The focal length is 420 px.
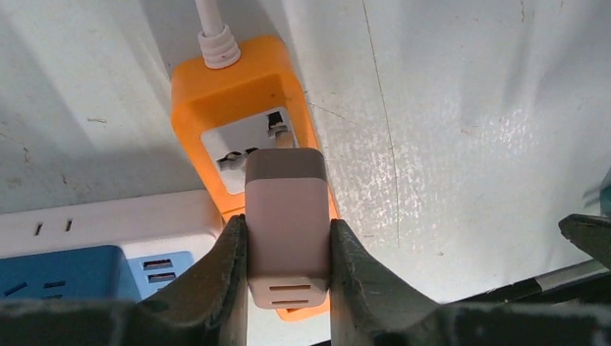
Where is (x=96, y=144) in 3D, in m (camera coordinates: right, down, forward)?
(-0.092, -0.012, 0.183)

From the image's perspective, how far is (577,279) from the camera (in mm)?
352

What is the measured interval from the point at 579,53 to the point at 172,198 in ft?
0.682

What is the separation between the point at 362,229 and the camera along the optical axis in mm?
257

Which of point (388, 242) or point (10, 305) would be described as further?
point (388, 242)

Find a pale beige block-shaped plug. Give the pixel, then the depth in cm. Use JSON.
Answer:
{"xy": [287, 224], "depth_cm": 12.8}

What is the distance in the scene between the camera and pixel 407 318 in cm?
6.7

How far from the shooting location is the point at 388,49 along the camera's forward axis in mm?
182

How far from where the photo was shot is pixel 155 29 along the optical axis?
157 mm

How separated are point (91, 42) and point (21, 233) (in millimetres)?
93

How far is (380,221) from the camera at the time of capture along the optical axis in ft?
0.838

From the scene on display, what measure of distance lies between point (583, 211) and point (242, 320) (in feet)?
0.948

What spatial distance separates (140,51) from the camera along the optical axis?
0.161m

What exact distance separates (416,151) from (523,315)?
0.195 m

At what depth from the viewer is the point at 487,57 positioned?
0.638ft

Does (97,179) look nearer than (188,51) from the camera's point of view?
No

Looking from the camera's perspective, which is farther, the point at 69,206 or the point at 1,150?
the point at 69,206

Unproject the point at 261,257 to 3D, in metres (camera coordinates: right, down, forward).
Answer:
(-0.013, 0.025, 0.124)
